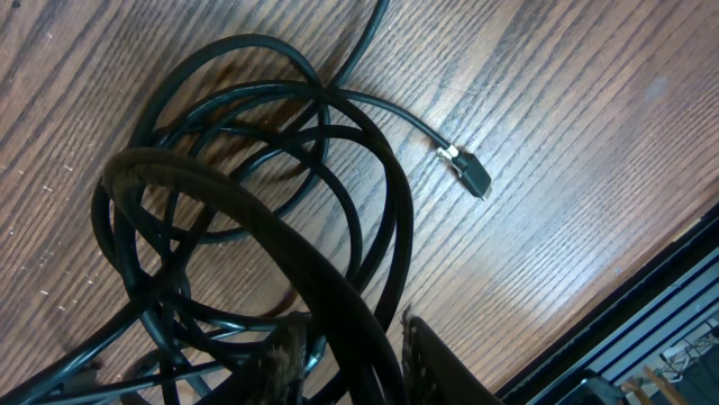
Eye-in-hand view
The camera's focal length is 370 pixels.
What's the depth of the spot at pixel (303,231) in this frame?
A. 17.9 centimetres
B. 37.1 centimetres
A
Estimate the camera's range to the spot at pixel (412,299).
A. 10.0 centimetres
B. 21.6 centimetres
B
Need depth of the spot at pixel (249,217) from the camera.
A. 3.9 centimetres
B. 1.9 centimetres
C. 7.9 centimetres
C
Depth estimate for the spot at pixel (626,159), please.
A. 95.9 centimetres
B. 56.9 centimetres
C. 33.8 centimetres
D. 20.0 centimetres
D
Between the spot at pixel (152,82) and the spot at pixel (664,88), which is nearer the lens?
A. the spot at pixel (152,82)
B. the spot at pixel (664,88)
A
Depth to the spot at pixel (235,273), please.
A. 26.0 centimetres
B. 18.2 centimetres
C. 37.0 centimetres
B
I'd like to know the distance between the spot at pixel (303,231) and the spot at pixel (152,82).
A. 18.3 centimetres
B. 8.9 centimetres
B
